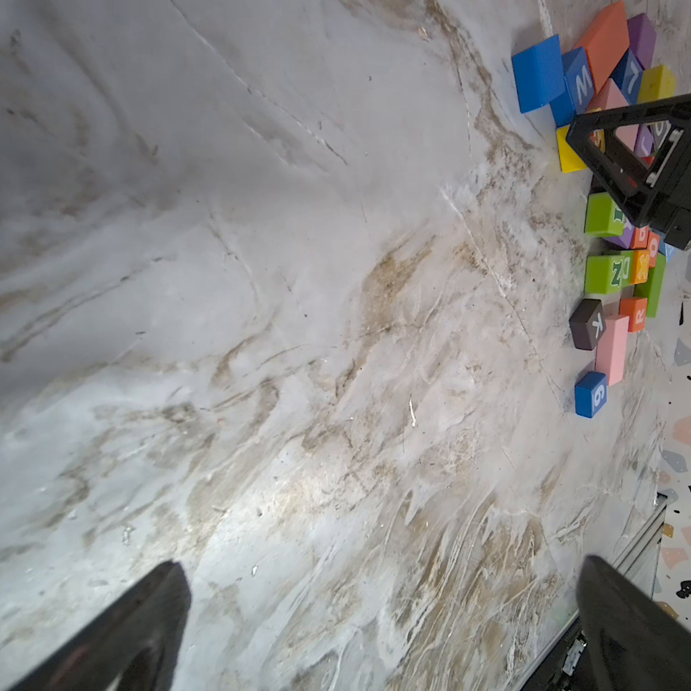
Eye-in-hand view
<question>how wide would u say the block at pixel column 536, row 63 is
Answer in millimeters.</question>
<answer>28 mm.</answer>
